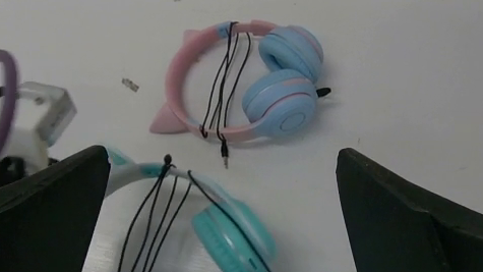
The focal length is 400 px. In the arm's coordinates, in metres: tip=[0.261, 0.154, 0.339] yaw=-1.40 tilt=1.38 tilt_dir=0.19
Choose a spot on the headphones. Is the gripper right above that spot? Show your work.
Headphones: at (227, 266)
Where the gripper would land: (259, 253)
Offset right in the picture ≈ -0.027 m
Offset up in the picture ≈ -0.011 m
Picture right, in the arm's axes = (cos(yaw), sin(yaw)) = (cos(-1.40), sin(-1.40)) = (0.170, -0.985)
Picture up, in the arm's axes = (-sin(yaw), cos(yaw)) = (0.985, 0.170)
Move = offset right × picture right + offset up × picture up = -0.027 × (0.170, -0.985) + (-0.011) × (0.985, 0.170) = (-0.015, 0.025) m
Goal = tip + move = (0.261, 0.154) + (-0.015, 0.025) = (0.246, 0.179) m
Length of the move = √((-0.015)² + 0.025²) = 0.029 m
Lined up (within 0.02 m)? 0.029 ≥ 0.02, so no
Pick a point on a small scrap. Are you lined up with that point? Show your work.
Small scrap: at (130, 84)
Where the gripper would land: (259, 253)
Offset right in the picture ≈ -0.185 m
Offset up in the picture ≈ 0.247 m
Picture right, in the arm's axes = (cos(yaw), sin(yaw)) = (cos(-1.40), sin(-1.40)) = (0.170, -0.985)
Picture up, in the arm's axes = (-sin(yaw), cos(yaw)) = (0.985, 0.170)
Move = offset right × picture right + offset up × picture up = -0.185 × (0.170, -0.985) + 0.247 × (0.985, 0.170) = (0.212, 0.224) m
Goal = tip + move = (0.261, 0.154) + (0.212, 0.224) = (0.473, 0.378) m
Length of the move = √(0.212² + 0.224²) = 0.308 m
Lined up (within 0.02 m)? 0.308 ≥ 0.02, so no
